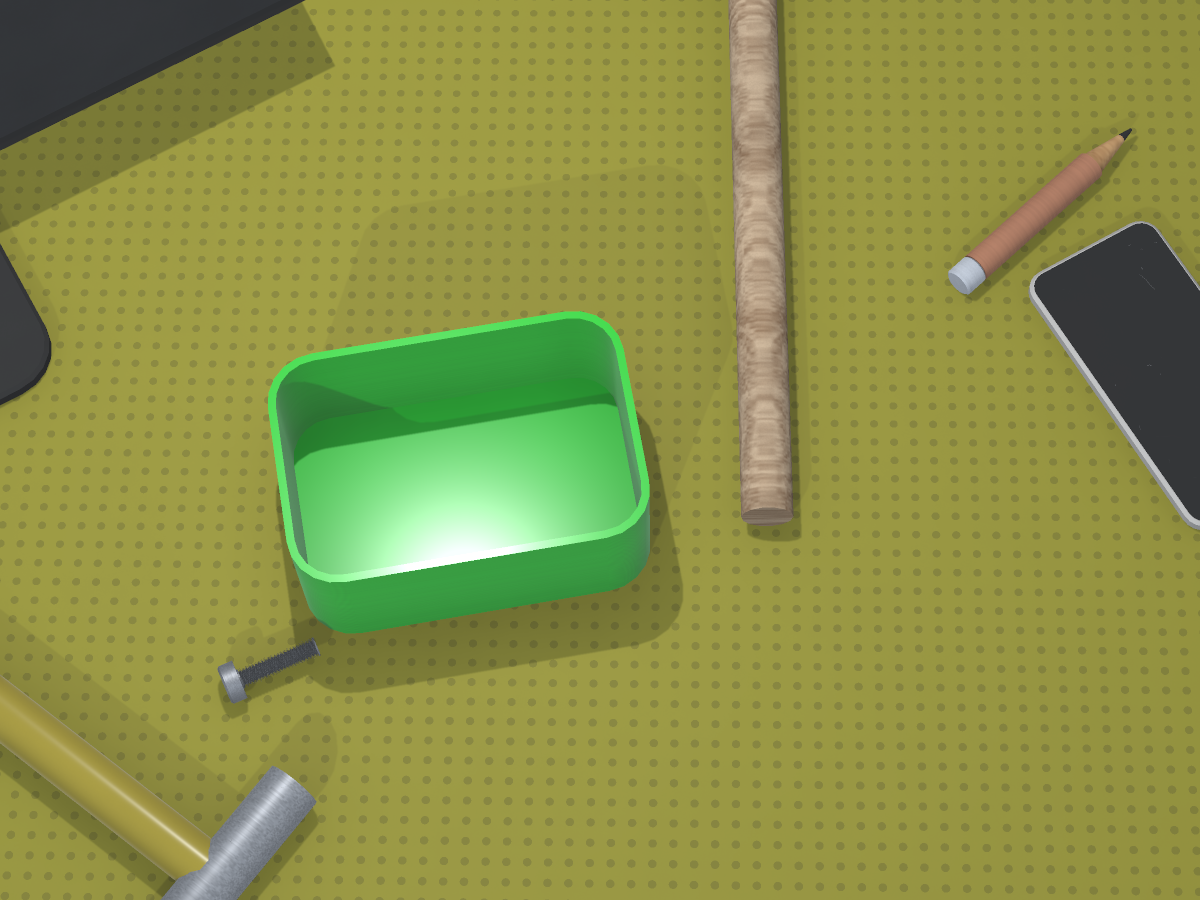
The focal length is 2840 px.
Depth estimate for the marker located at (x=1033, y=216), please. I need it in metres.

Depth: 1.41 m.

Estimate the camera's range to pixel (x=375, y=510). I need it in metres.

I'd estimate 1.37 m.

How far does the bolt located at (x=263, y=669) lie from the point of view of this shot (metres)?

That's 1.33 m.

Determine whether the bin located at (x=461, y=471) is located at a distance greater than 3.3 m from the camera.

no

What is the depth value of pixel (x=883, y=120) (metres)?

Around 1.45 m.

